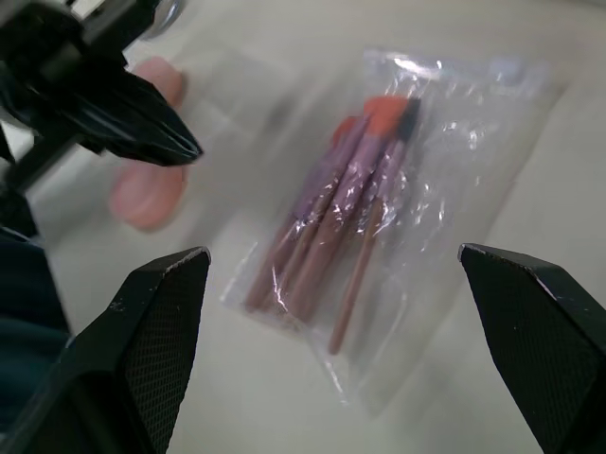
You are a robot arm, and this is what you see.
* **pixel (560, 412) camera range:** 64 millimeters
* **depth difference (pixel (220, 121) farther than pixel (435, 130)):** 78 millimeters
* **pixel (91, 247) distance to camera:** 265 millimeters
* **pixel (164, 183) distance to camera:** 241 millimeters
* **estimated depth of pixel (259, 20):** 272 millimeters
